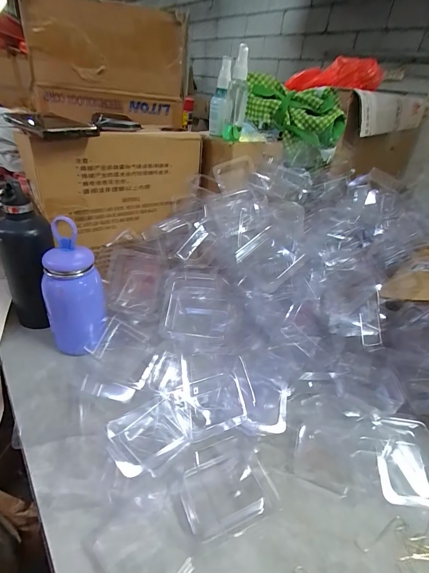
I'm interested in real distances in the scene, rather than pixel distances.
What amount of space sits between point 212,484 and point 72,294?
0.938ft

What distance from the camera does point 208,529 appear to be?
0.289 meters

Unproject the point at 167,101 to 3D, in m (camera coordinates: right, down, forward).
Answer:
(-0.108, -0.427, 0.715)

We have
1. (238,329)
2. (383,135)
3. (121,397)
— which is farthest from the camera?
(383,135)

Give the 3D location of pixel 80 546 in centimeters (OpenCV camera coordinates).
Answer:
(-11.7, 22.8, 27.1)

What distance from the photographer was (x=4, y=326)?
46.9cm

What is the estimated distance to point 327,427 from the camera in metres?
0.390

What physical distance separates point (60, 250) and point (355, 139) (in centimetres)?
64.2

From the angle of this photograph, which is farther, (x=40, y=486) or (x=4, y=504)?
(x=4, y=504)

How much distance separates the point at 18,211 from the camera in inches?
16.37

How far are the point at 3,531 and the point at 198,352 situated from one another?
507 mm

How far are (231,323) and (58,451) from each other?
25.8cm

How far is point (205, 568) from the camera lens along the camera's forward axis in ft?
0.872

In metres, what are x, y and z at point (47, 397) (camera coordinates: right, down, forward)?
(-0.210, 0.140, 0.388)

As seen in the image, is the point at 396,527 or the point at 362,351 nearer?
the point at 396,527

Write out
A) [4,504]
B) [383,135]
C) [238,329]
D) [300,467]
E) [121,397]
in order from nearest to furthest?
[300,467] → [121,397] → [238,329] → [4,504] → [383,135]

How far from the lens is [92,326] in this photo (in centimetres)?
45.7

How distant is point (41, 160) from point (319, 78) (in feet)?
1.940

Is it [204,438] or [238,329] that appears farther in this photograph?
[238,329]

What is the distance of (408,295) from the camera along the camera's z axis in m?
0.427

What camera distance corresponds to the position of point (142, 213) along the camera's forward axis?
577 mm

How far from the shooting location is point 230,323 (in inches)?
17.66

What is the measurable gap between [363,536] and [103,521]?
248mm
